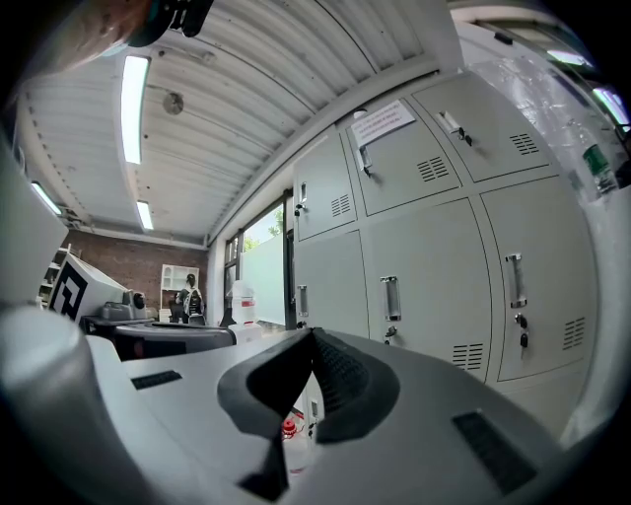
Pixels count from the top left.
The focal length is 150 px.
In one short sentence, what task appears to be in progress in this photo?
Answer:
The gripper appears to be positioned near a bank of metal lockers, although no specific task is evident.
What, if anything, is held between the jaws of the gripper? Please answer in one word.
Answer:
Nothing
How far away does point (x=396, y=242) sit from the point where this was shot in inches? Number only.
Answer:
13.5
Determine the additional camera distance of point (x=242, y=148) over point (x=428, y=326). Give it in inches. Number only.
Answer:
49.3
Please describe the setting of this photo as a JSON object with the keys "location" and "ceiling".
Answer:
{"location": "indoor room", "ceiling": "white corrugated panels with strip lights"}
